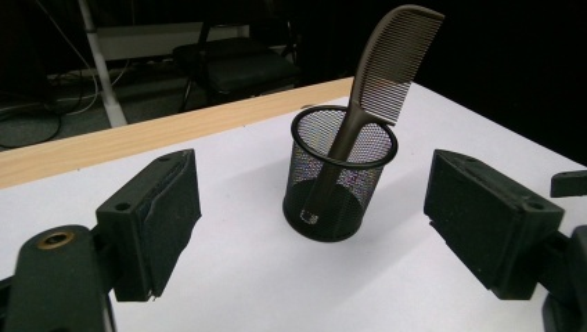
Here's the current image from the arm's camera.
What's the depth to the cup at 338,181? Reply in plain English.
It's about 0.238 meters away.
Quick one: the surface at 447,256 nearer the lens than the surface at 215,295?
No.
Depth estimate for the surface at 321,288, please. Reply in plain English.
Around 0.249 meters.
camera to the surface at 226,68 distance pls
Reply in plain English.
1.064 meters from the camera.
